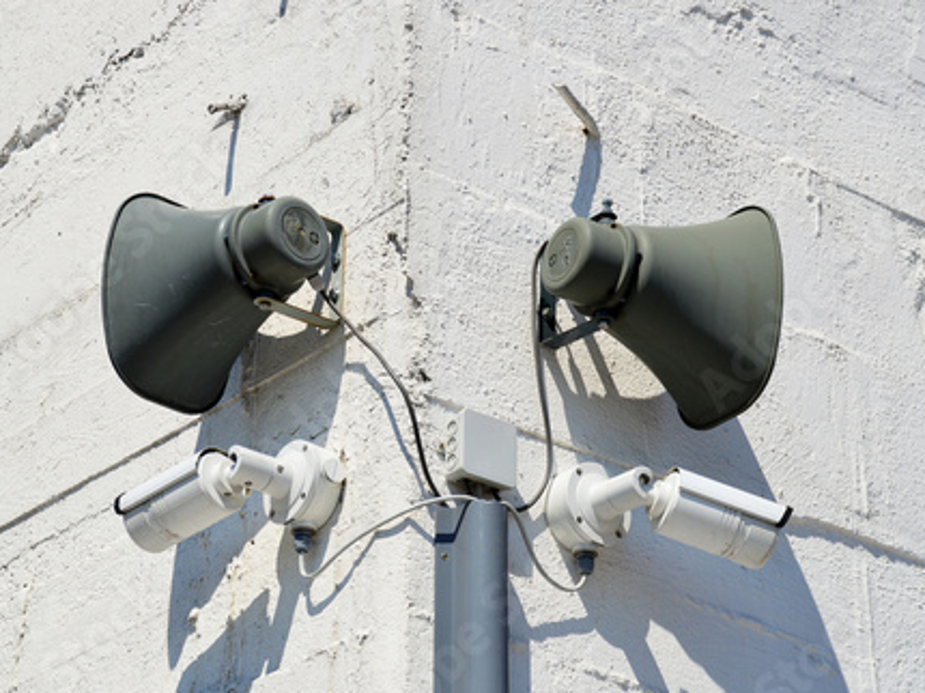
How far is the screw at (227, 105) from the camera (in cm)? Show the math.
Edge pixels: (206, 110), (248, 99)
True size ≈ 9.2 cm
Size in the image = √((248 - 206)² + (110 - 99)²) = 43 px
Focal length ≈ 1790 px
Depth = focal length × true size / size in the image = 1790 × 9.2 / 43 = 383.0 cm
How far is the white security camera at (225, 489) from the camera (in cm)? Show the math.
Edge pixels: (116, 497), (342, 494)
True size ≈ 38.8 cm
Size in the image = √((342 - 116)² + (497 - 494)²) = 226 px
Depth = focal length × true size / size in the image = 1790 × 38.8 / 226 = 307.3 cm
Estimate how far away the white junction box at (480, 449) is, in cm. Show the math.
Edge pixels: (480, 412), (480, 484)
True size ≈ 12.2 cm
Size in the image = 484 - 412 = 72 px
Depth = focal length × true size / size in the image = 1790 × 12.2 / 72 = 303.3 cm
